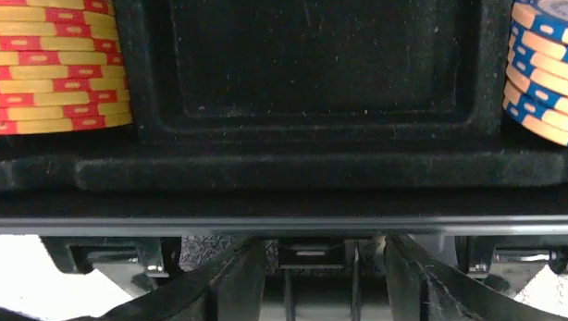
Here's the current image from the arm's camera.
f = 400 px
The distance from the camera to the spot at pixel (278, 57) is one hundred thirty-three millimetres.
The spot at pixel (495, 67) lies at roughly one hundred eight millimetres from the camera.
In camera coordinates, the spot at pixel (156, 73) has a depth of one hundred twenty-six millimetres.
